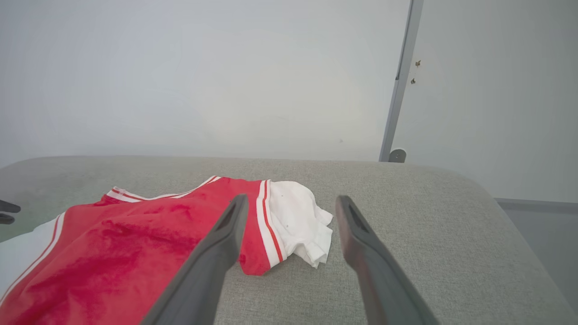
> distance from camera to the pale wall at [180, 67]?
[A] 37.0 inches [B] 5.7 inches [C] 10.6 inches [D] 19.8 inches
[D] 19.8 inches
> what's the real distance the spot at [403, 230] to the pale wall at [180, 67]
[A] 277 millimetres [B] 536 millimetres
[B] 536 millimetres
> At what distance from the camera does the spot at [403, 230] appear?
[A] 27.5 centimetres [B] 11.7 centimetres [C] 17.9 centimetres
[A] 27.5 centimetres
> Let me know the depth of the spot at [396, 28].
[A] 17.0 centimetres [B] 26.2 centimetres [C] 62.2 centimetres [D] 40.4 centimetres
[D] 40.4 centimetres
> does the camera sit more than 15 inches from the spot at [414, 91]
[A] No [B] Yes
[B] Yes
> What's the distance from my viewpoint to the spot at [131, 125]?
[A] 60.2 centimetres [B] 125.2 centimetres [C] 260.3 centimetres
[A] 60.2 centimetres
